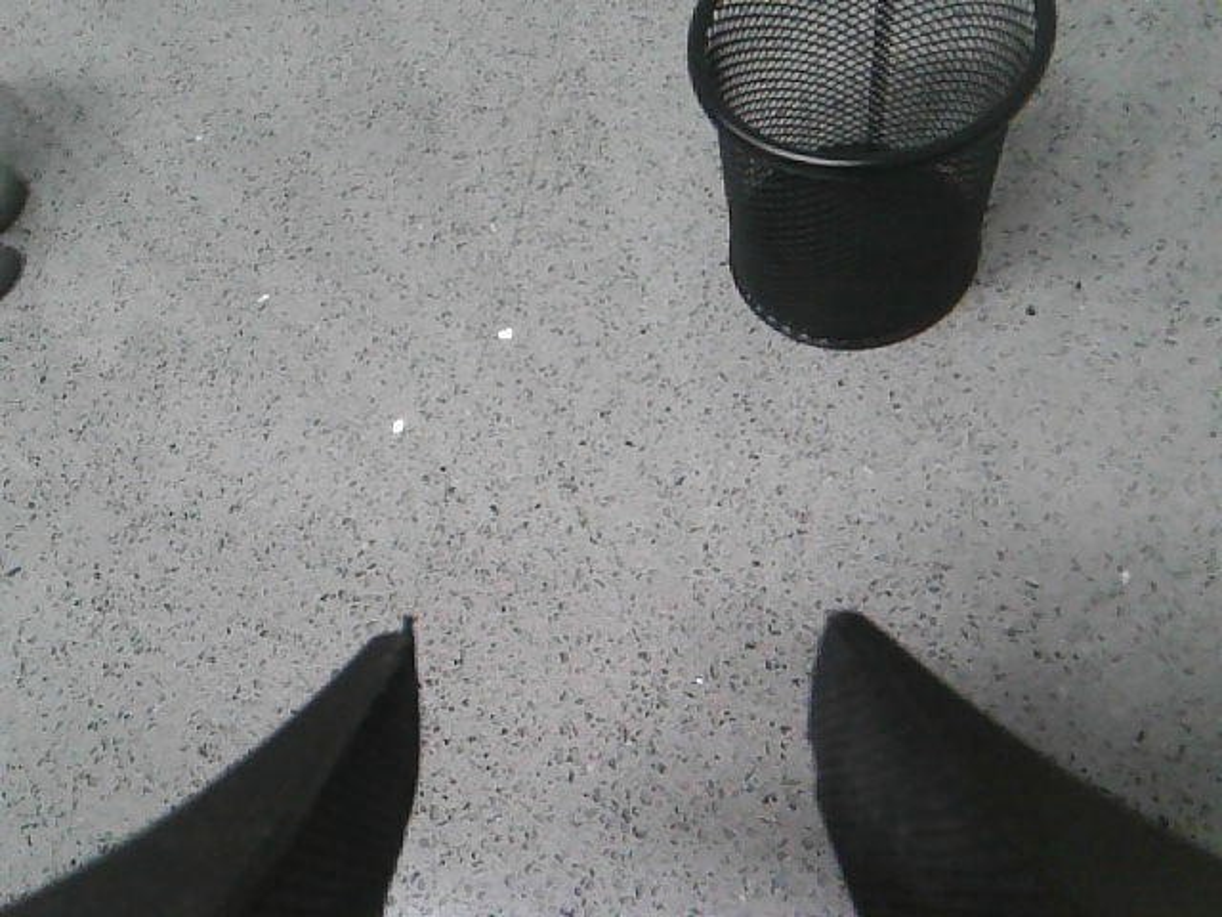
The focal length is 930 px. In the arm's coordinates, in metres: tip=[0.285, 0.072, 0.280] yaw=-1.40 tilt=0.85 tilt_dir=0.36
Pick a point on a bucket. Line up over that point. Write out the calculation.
Bucket: pixel (869, 213)
Where the gripper would land: (751, 812)
Error right in the picture ≈ 0.051 m
Error up in the picture ≈ 0.135 m
Picture right, in the arm's axes = (cos(yaw), sin(yaw)) = (cos(-1.40), sin(-1.40)) = (0.170, -0.985)
Picture up, in the arm's axes = (-sin(yaw), cos(yaw)) = (0.985, 0.170)
Move = error right × picture right + error up × picture up = 0.051 × (0.170, -0.985) + 0.135 × (0.985, 0.170) = (0.142, -0.027) m
New position = tip + move = (0.285, 0.072) + (0.142, -0.027) = (0.427, 0.045) m
Length of the move = √(0.142² + (-0.027)²) = 0.145 m
Lined up before moving (within 0.02 m)? 0.145 ≥ 0.02, so no
